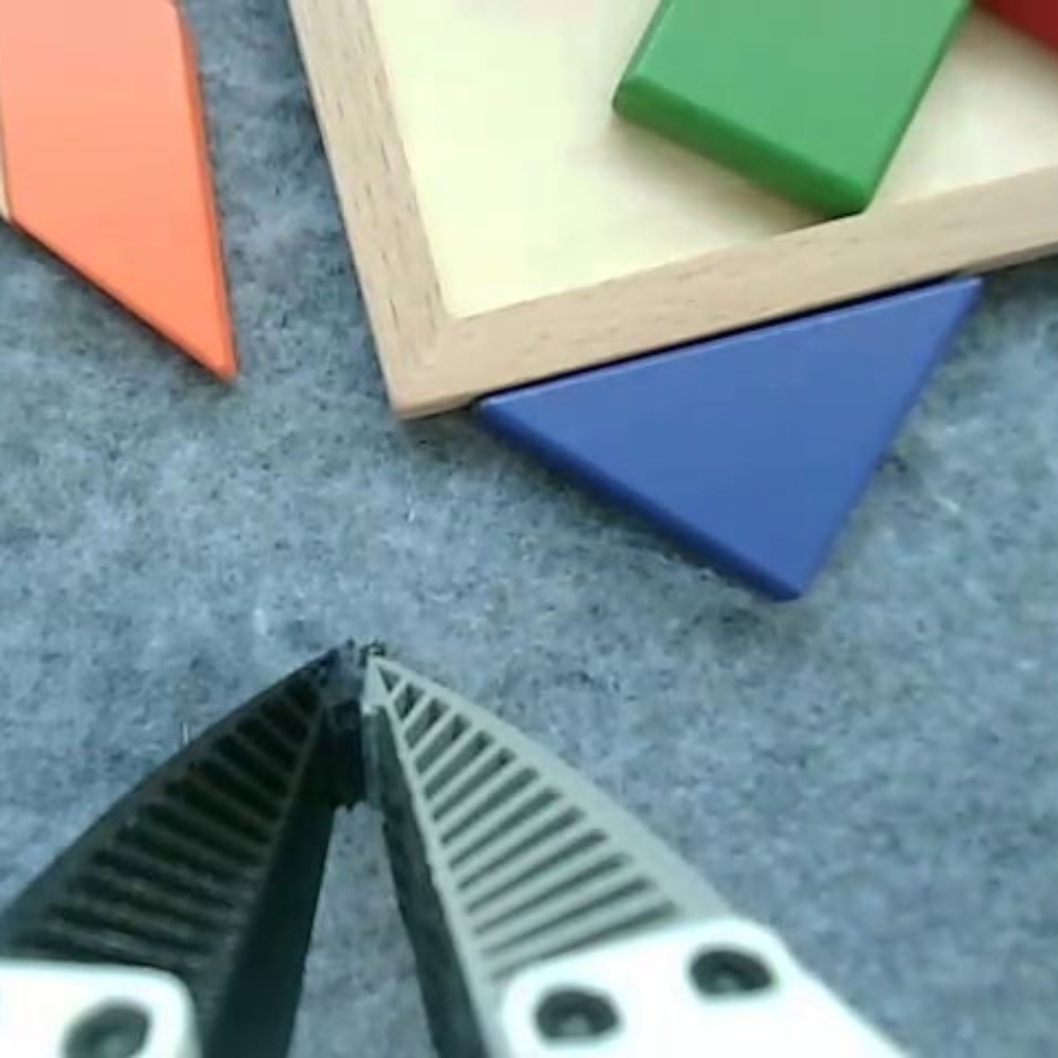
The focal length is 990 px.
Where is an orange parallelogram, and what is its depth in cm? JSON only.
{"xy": [111, 188], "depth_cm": 12.8}
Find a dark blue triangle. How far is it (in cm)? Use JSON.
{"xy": [748, 439], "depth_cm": 12.3}
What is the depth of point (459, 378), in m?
0.125
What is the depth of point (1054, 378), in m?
0.132
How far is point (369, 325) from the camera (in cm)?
13.5
